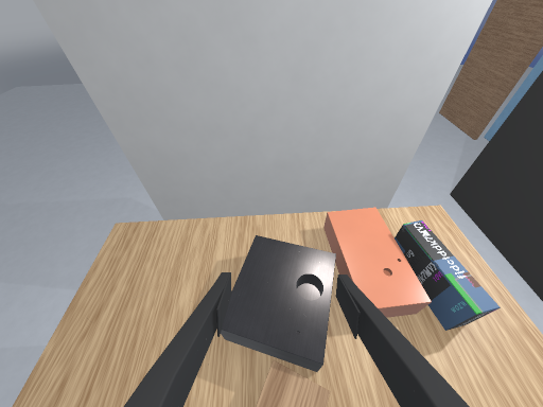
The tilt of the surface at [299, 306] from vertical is 90 deg.
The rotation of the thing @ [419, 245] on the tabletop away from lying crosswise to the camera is 78 deg.
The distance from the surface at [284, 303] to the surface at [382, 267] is 16 centimeters.
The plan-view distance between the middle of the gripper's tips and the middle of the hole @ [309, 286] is 8 centimeters.
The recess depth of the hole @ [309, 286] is 3 centimeters.
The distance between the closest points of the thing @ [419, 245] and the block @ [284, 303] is 12 centimeters.
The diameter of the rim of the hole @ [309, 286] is 4 centimeters.
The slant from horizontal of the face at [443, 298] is 90 deg.
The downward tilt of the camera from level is 46 deg.
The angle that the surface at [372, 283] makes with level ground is 0 deg.
